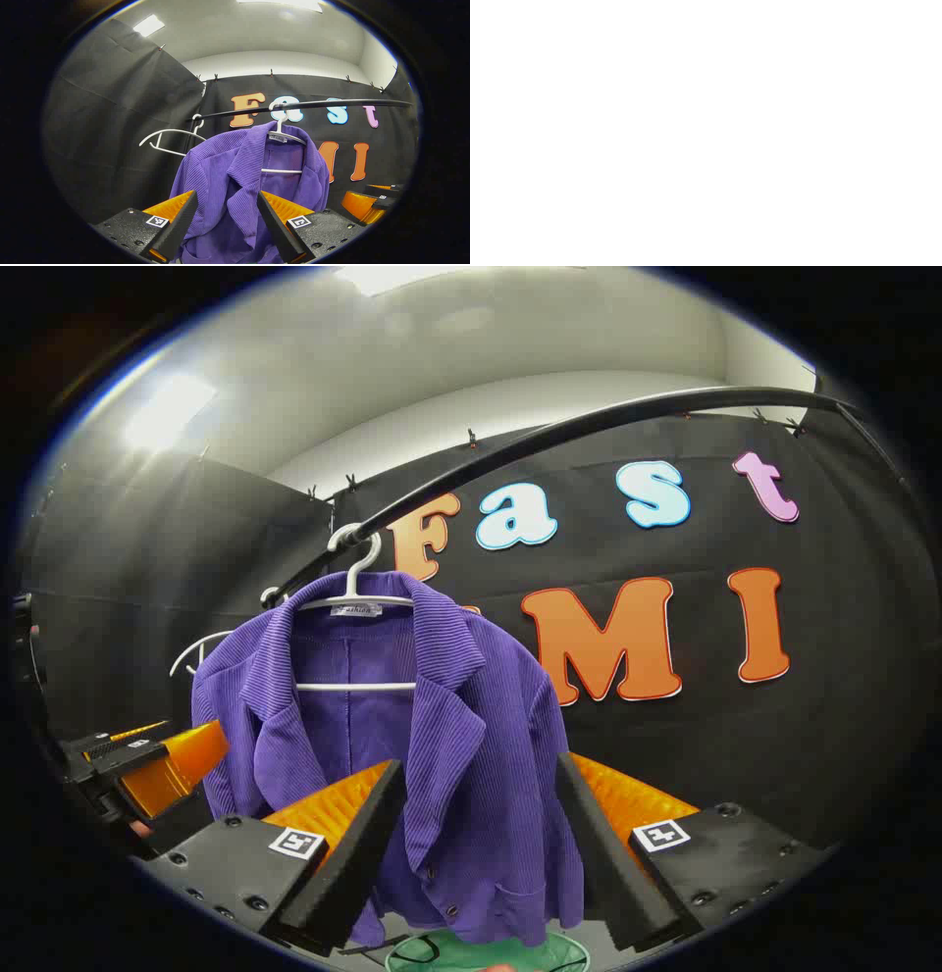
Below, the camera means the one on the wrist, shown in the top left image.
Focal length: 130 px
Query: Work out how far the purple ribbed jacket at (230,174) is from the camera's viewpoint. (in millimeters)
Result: 231 millimeters
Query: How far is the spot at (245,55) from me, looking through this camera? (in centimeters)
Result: 202.7 centimeters
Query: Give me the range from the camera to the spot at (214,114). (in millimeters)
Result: 422 millimeters
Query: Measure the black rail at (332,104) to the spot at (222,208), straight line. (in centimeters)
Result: 36.0 centimeters
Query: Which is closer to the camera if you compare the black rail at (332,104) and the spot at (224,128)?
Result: the black rail at (332,104)
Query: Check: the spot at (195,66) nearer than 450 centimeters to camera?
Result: yes
